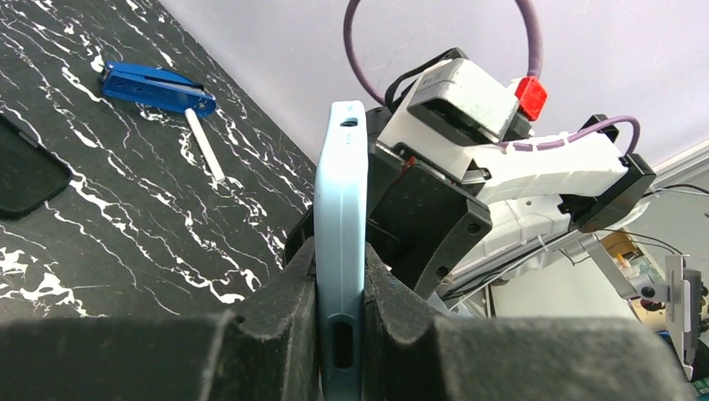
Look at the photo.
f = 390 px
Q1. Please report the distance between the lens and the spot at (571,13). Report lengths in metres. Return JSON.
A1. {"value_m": 0.604}

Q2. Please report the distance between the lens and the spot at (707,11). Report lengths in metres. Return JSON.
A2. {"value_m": 0.577}

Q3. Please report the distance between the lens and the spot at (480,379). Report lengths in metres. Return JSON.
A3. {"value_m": 0.031}

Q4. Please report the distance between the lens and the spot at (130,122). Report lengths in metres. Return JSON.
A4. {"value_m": 0.473}

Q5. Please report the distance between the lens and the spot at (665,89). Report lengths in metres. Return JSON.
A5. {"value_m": 0.637}

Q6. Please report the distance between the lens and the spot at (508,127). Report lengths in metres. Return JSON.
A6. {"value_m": 0.193}

